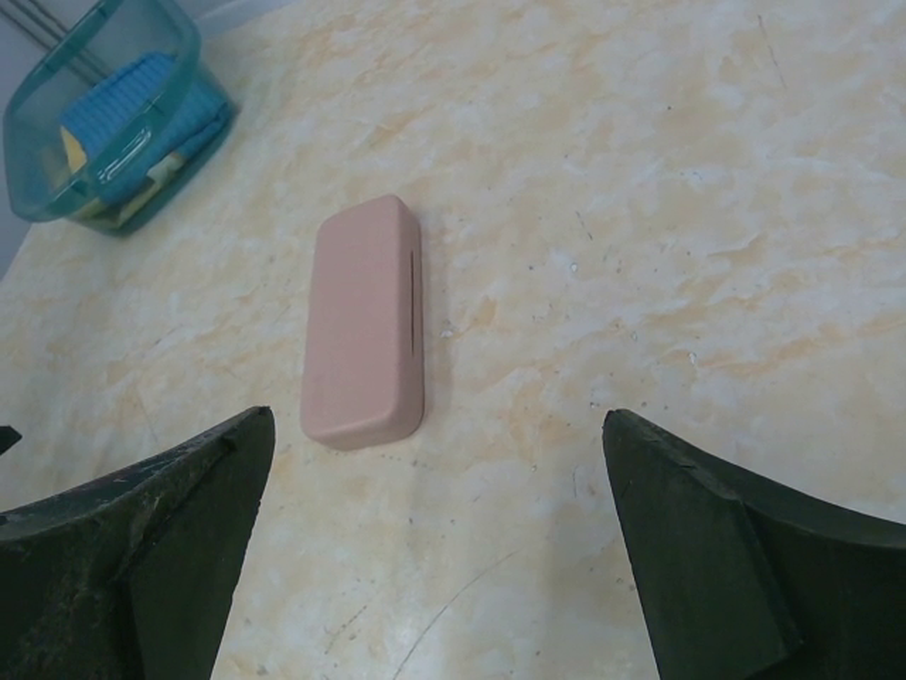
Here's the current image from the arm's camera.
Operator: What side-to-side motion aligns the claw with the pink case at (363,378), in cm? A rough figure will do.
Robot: left by 5 cm
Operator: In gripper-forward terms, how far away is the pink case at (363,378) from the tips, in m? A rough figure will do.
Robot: 0.10 m
